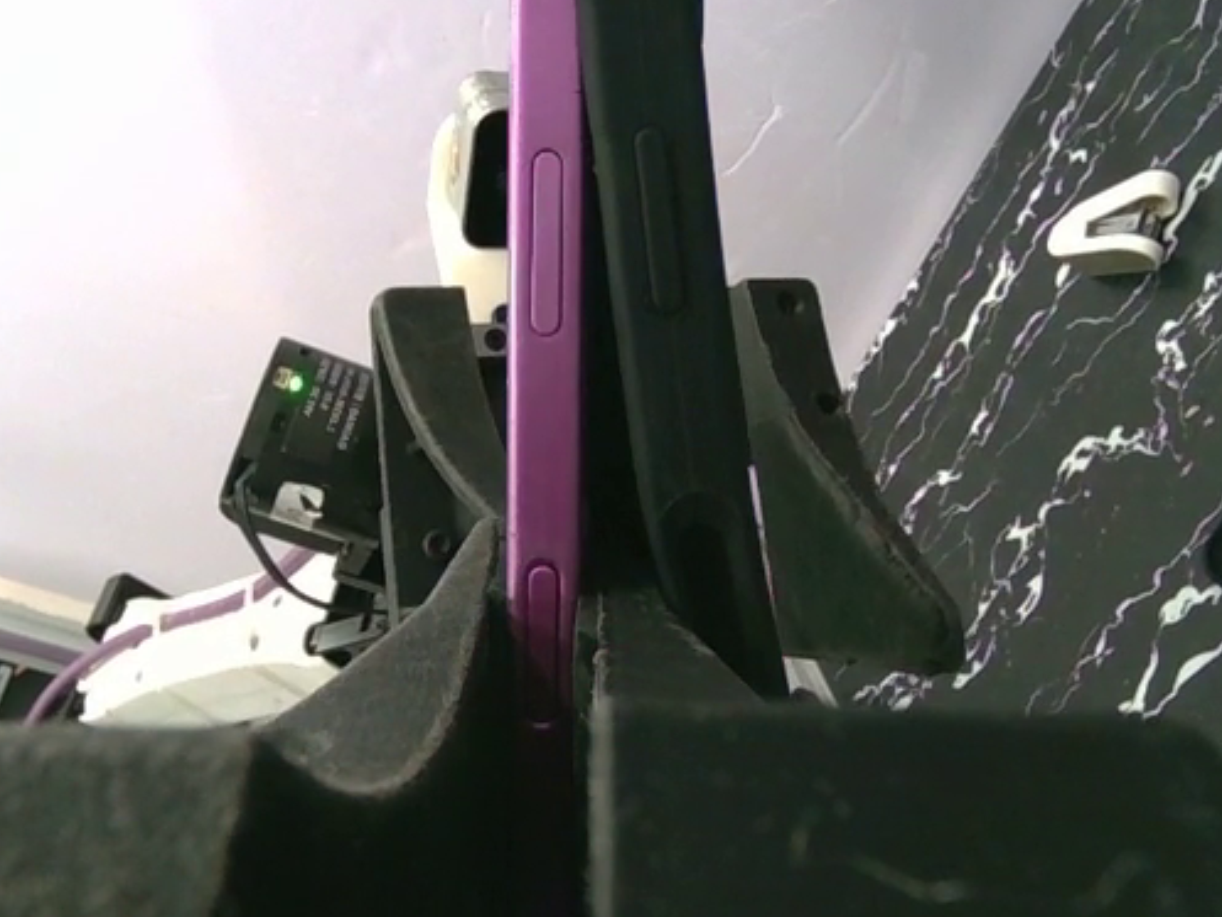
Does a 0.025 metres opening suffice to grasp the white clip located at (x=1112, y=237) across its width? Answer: No
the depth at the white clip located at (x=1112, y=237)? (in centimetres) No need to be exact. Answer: Roughly 54 centimetres
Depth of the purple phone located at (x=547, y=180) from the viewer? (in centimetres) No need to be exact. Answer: Roughly 10 centimetres
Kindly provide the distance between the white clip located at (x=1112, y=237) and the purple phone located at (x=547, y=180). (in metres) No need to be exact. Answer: Roughly 0.51 metres
